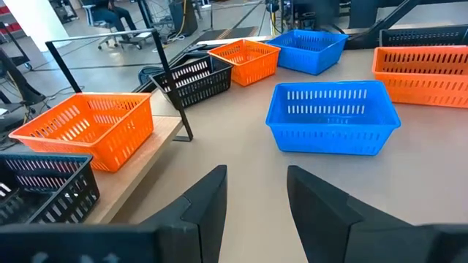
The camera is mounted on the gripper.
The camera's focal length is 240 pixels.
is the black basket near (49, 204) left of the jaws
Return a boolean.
true
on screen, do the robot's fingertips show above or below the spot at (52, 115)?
below
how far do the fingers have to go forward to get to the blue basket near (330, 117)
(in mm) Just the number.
276
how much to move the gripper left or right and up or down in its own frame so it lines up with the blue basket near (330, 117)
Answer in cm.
right: 14.3, down: 5.1
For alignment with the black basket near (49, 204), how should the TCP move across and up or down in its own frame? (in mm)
left: 171, down: 70
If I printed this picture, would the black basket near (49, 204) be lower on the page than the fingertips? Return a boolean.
true
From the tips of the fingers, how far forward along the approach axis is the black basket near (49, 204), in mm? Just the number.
71
